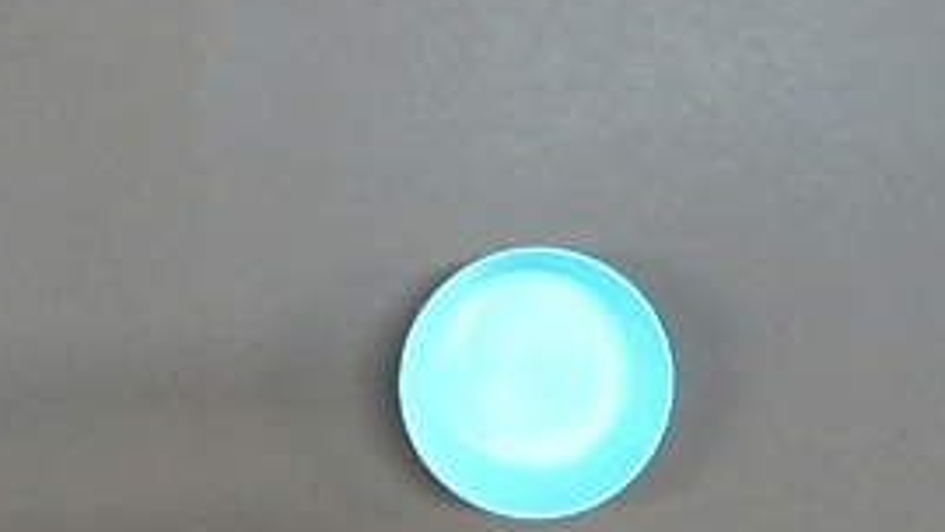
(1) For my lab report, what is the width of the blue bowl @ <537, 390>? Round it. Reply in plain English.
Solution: The breadth of the blue bowl @ <537, 390> is about 12 cm.
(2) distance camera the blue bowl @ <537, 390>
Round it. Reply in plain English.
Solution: Looking through the camera, the blue bowl @ <537, 390> is about 63 cm away.
